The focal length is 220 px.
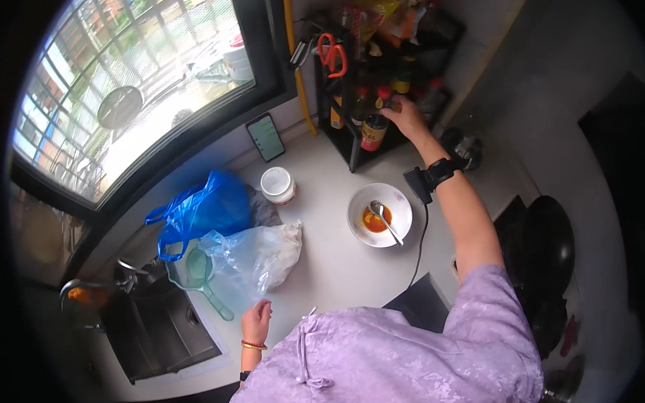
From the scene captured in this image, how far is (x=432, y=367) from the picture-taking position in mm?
141

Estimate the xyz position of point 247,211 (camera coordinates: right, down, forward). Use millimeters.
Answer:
(-206, 29, 585)

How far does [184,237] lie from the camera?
1.244 feet

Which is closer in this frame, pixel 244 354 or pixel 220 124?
pixel 244 354

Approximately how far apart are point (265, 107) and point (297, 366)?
22.83 inches

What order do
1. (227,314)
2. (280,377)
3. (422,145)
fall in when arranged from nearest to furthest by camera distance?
(280,377), (422,145), (227,314)

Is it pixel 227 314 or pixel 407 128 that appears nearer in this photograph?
pixel 407 128

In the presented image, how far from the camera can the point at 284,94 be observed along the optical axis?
540mm

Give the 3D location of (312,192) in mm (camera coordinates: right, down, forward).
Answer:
(-29, -25, 665)

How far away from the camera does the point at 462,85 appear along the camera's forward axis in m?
0.471

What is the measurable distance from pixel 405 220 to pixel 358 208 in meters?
0.140

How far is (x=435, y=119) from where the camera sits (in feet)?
2.127

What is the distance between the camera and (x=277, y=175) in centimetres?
60.4

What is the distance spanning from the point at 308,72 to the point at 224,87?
285 mm

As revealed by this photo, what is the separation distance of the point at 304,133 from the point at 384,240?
1.400ft

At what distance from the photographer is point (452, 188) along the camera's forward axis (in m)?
0.324

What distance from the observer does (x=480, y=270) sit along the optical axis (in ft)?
0.714

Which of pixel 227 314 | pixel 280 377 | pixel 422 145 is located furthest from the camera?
pixel 227 314

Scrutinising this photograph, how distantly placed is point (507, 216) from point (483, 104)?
42.6 cm

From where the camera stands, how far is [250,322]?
0.418 m

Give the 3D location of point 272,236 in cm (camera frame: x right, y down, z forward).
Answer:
(-12.7, 8.9, 54.2)

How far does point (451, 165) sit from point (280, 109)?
1.552 feet
